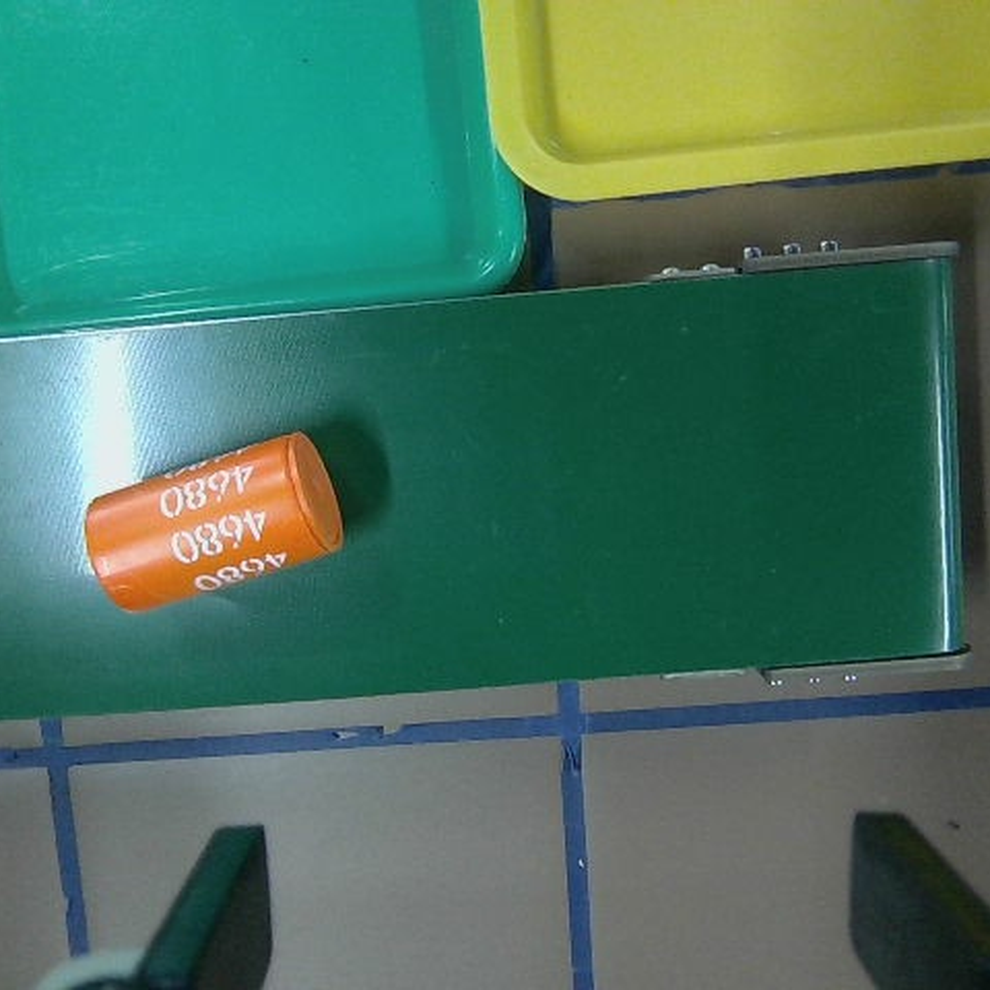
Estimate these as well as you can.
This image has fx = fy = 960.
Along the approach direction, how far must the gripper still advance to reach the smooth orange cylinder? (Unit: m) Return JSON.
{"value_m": 0.182}
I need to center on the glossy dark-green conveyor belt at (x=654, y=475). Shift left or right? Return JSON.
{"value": "right"}
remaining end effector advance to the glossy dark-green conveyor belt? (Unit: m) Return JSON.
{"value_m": 0.208}
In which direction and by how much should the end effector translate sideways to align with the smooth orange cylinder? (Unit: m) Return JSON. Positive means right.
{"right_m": -0.096}
